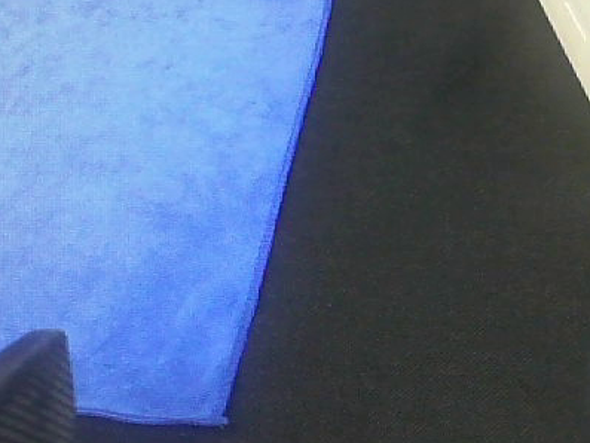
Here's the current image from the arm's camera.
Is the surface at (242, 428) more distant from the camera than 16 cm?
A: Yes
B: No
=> A: Yes
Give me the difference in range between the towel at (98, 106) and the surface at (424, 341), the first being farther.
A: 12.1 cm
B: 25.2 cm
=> A: 12.1 cm
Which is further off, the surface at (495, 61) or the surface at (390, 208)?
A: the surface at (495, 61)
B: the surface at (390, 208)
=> A: the surface at (495, 61)
